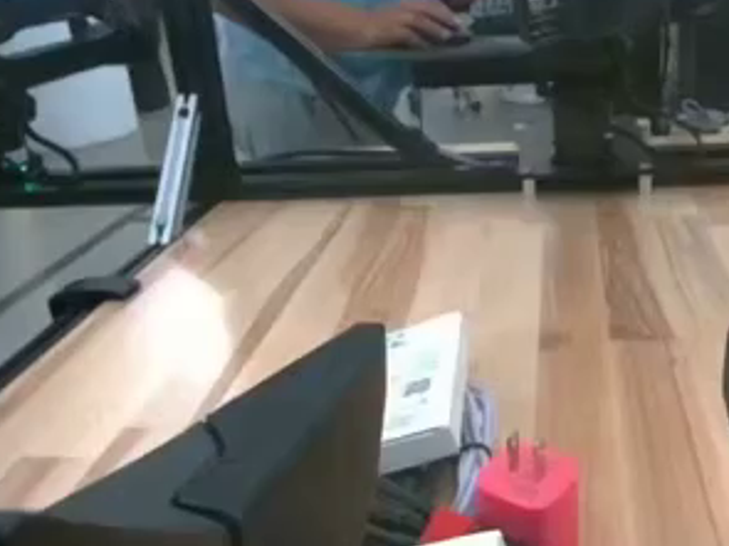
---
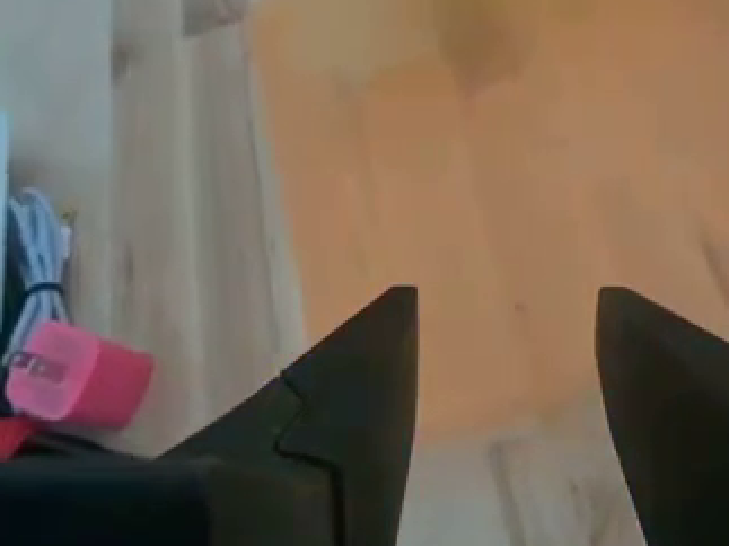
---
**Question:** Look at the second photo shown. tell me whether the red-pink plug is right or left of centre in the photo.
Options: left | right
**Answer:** left

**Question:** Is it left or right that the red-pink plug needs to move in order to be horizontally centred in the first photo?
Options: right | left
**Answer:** left

